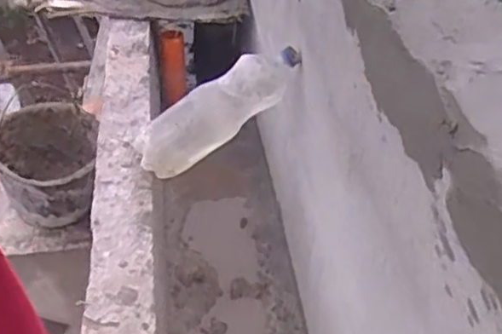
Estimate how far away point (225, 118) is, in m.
0.95
